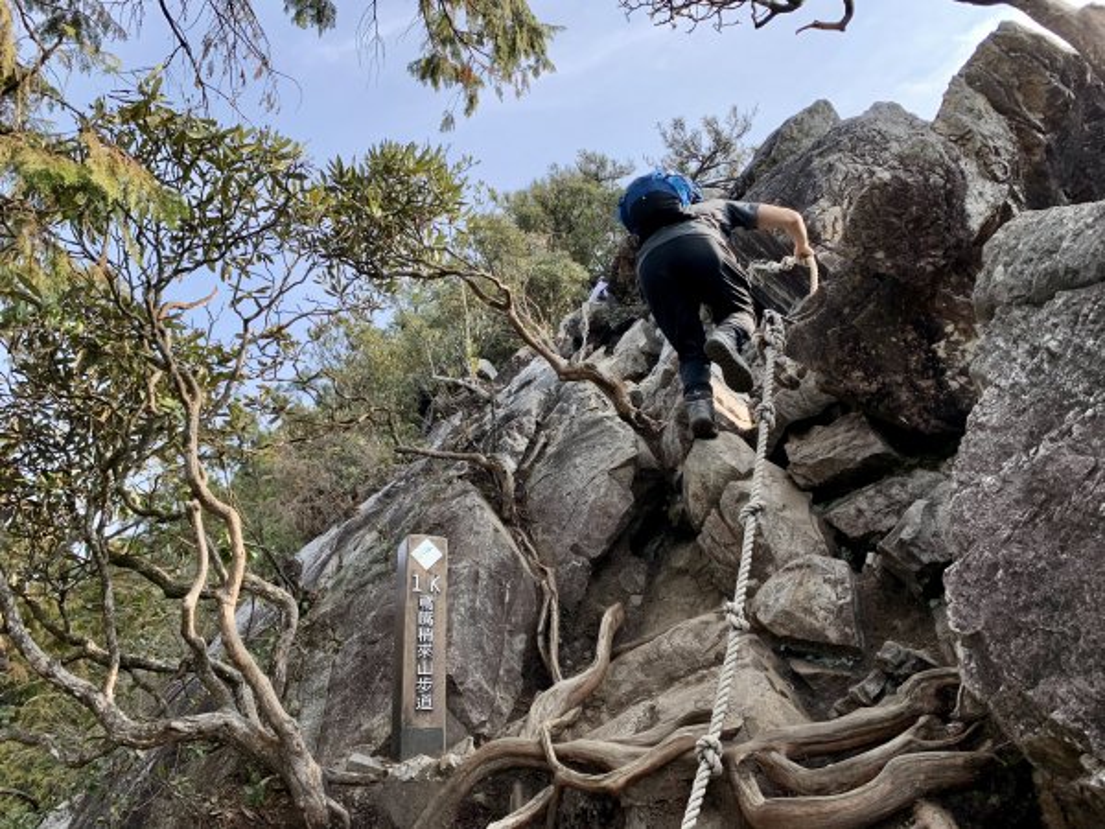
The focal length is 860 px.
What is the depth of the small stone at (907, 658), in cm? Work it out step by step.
Endpoints: (880, 647), (938, 666)
Real span ≈ 31.3 cm
Apparent span = √((938 − 880)² + (666 − 647)²) = 61 px
Distance = focal length × real span / apparent span = 860 × 31.3 / 61 = 441.3 cm
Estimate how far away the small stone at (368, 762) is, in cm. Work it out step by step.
Endpoints: (346, 761), (386, 766)
Real span ≈ 25.2 cm
Apparent span = √((386 − 346)² + (766 − 761)²) = 40 px
Distance = focal length × real span / apparent span = 860 × 25.2 / 40 = 541.8 cm
